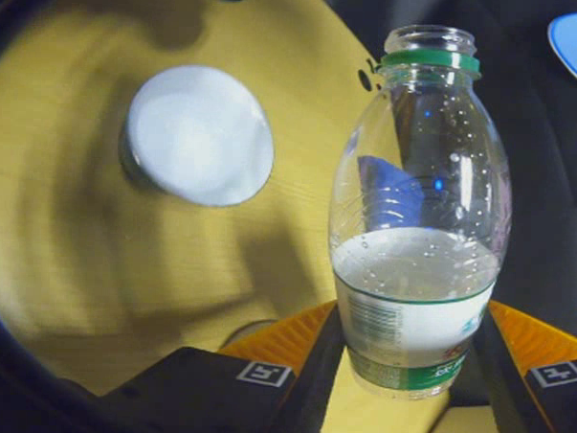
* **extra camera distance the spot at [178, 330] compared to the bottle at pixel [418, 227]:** 7 cm
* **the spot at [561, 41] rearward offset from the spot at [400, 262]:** 18 cm
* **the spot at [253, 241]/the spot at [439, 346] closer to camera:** the spot at [439, 346]
